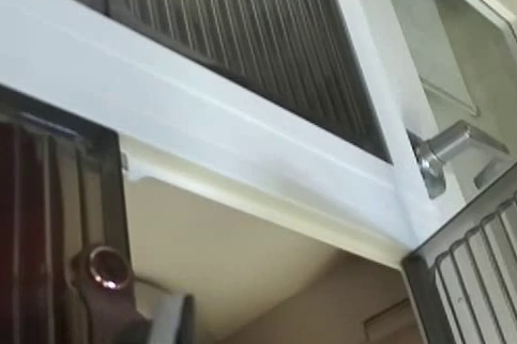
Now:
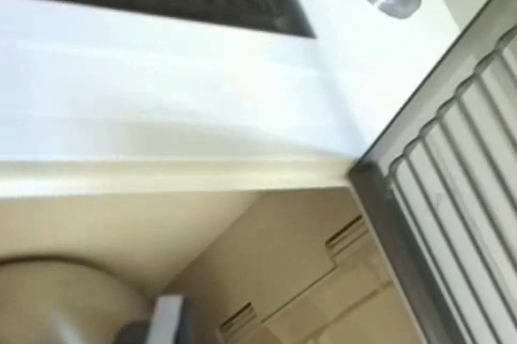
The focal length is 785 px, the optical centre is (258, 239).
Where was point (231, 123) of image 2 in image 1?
[338, 197]
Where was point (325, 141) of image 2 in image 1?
[394, 232]
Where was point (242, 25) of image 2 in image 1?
[349, 141]
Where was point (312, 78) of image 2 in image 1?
[389, 189]
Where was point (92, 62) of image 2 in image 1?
[262, 130]
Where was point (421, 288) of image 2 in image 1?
out of view
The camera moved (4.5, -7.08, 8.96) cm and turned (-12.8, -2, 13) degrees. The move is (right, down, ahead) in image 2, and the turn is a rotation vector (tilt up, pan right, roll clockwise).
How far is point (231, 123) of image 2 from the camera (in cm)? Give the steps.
Match in image 1: (338, 197)
Lens distortion: small
Corrected for the turn = (338, 197) rotated by (12.8, 2, -13) degrees = (337, -4)
Shift in y = -4 - 123 = -127 px
Pixels from centre = -4 - 239 = -243 px
Depth = (focal length × move down - pixels from centre × move ahead) / shift = (785 × (-7.08) - (-243) × 8.96) / (-127) = (-5557.8 - (-2177.28)) / (-127) = -3380.52 / (-127) = 26.6 cm
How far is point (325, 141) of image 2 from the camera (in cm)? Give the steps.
Match in image 1: (394, 232)
Lens distortion: small
Corrected for the turn = (394, 232) rotated by (12.8, 2, -13) degrees = (401, 19)
Shift in y = 19 - 141 = -122 px
Pixels from centre = 19 - 239 = -220 px
Depth = (focal length × move down - pixels from centre × move ahead) / shift = (785 × (-7.08) - (-220) × 8.96) / (-122) = (-5557.8 - (-1971.2)) / (-122) = -3586.6 / (-122) = 29.4 cm
